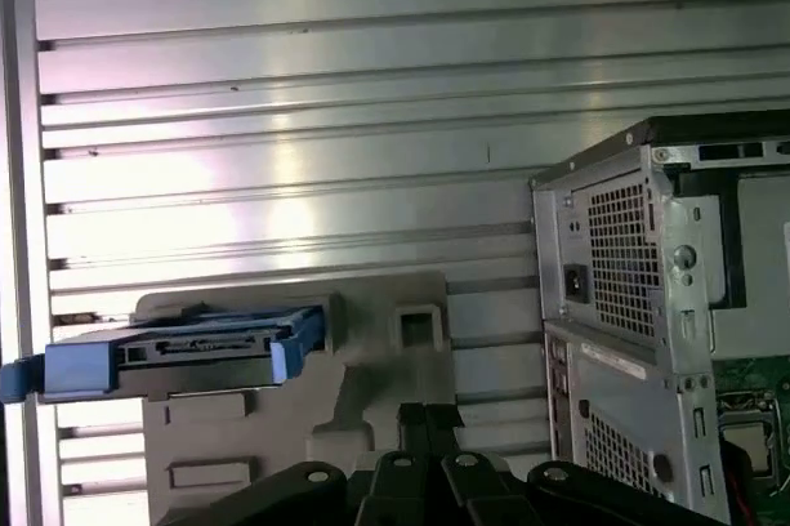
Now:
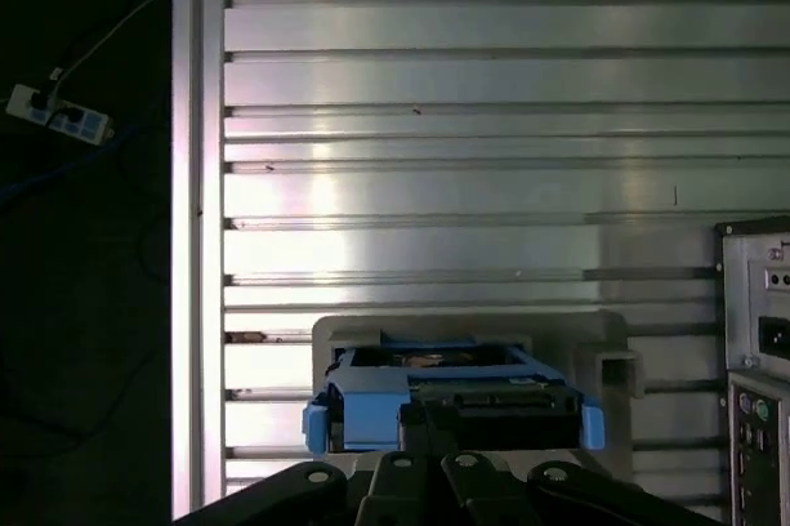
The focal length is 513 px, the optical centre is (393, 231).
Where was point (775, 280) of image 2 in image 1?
[572, 228]
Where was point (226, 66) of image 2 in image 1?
[40, 55]
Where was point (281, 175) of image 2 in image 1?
[104, 159]
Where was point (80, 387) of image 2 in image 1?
hidden
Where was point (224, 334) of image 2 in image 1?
[53, 317]
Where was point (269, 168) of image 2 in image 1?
[93, 153]
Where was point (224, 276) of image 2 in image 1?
[50, 261]
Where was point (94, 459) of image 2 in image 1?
hidden
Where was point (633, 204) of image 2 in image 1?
[450, 165]
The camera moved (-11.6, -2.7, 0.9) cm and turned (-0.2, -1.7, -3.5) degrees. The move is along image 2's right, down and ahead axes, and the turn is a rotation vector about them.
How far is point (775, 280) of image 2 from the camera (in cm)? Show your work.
Match in image 1: (572, 228)
Lens distortion: small
Corrected for the turn = (572, 228) rotated by (0.2, 1.7, 3.5) degrees = (589, 238)
Disparity in x = 589 − 775 = -186 px
Pixels from centre = 589 − 393 = 196 px
Depth = (focal length × move right − pixels from centre × move ahead) ÷ disparity = (513 × (-11.6) − 196 × 0.9) ÷ (-186) = (-5950.8 − 176.4) ÷ (-186) = -6127.2 ÷ (-186) = 32.9 cm
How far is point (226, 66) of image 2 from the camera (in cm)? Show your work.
Match in image 1: (40, 55)
Lens distortion: small
Corrected for the turn = (40, 55) rotated by (0.2, 1.7, 3.5) degrees = (73, 36)
Disparity in x = 73 − 226 = -153 px
Pixels from centre = 73 − 393 = -320 px
Depth = (focal length × move right − pixels from centre × move ahead) ÷ disparity = (513 × (-11.6) − (-320) × 0.9) ÷ (-153) = (-5950.8 − (-288)) ÷ (-153) = -5662.8 ÷ (-153) = 37.0 cm
